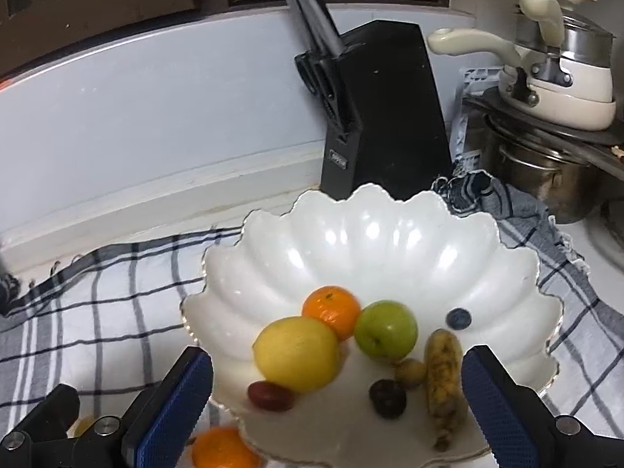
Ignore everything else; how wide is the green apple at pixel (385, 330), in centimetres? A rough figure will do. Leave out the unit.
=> 5
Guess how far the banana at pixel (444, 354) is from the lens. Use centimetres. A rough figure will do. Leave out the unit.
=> 26
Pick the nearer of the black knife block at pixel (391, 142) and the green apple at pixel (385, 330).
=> green apple
